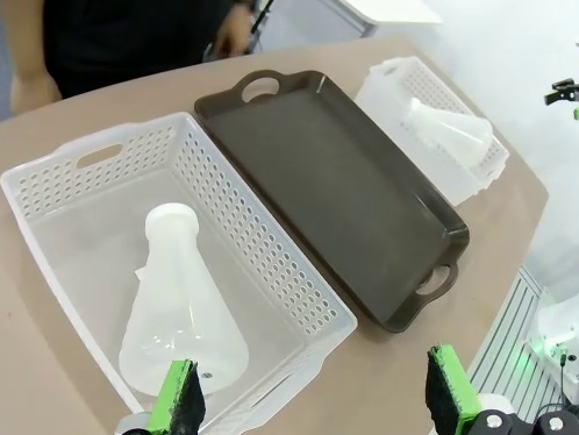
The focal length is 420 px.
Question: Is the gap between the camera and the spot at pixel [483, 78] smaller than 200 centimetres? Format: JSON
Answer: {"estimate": true}

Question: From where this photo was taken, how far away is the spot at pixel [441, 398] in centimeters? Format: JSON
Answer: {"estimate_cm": 11.3}

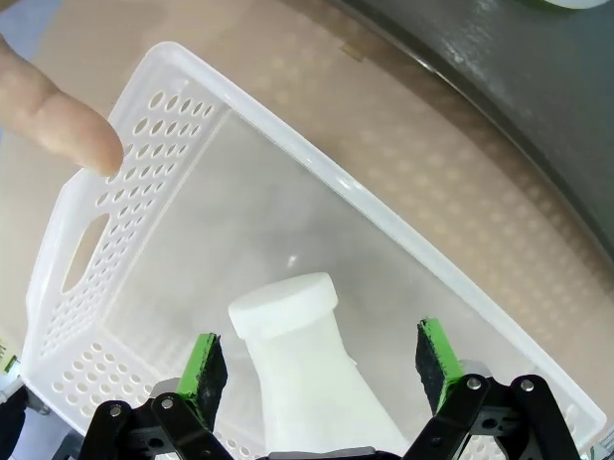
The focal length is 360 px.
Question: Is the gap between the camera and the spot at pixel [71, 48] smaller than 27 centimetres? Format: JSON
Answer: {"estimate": true}

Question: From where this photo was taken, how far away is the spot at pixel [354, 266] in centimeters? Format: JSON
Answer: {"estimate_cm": 19.5}

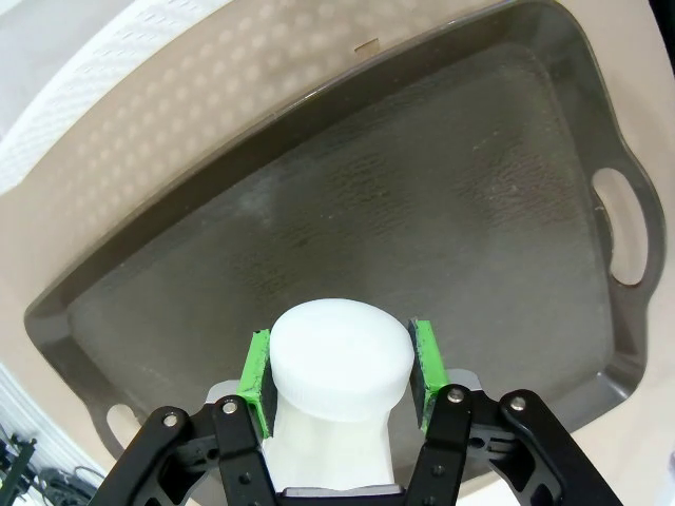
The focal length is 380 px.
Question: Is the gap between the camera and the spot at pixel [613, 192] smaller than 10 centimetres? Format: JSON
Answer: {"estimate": false}

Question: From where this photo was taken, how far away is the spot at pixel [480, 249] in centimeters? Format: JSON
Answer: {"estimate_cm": 20.7}

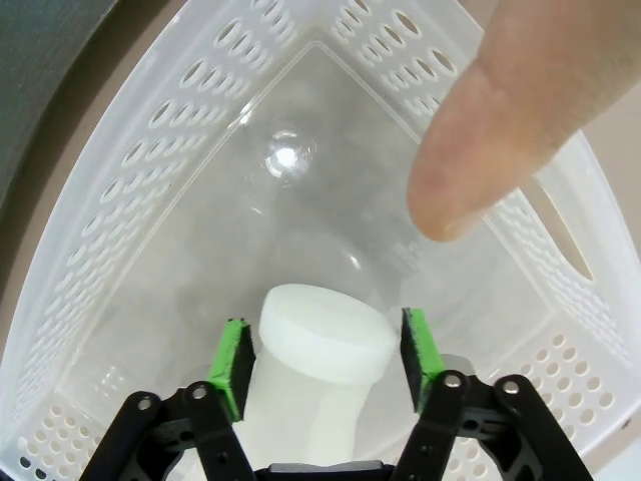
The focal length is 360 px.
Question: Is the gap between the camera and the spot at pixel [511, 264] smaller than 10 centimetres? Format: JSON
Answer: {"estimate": false}

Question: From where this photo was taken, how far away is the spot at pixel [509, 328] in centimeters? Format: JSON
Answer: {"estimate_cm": 17.8}

